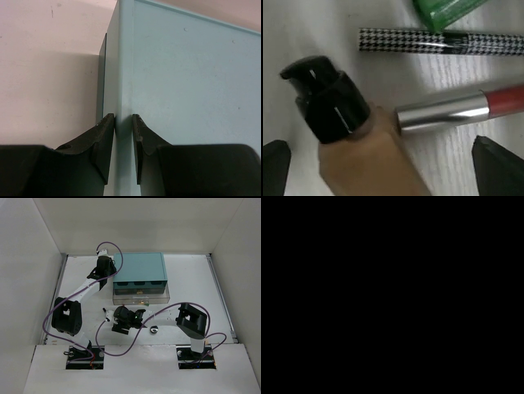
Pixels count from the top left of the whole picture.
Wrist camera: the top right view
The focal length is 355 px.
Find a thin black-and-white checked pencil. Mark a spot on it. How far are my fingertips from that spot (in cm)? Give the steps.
Where the fingertips would meet: pixel (380, 147), depth ≈ 14.9 cm
Thin black-and-white checked pencil: pixel (498, 43), depth ≈ 15.3 cm
Ahead = object depth - fingertip depth = 15.3 - 14.9 = 0.4 cm
Right of the fingertips ≈ 5.1 cm
Down from the fingertips ≈ -4.4 cm
Distance = sqrt(ahead^2 + right^2 + down^2) = sqrt(0.4^2 + 5.1^2 + (-4.4)^2) = 6.7 cm
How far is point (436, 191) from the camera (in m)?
0.17
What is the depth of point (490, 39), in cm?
15.1
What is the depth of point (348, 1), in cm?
14.0
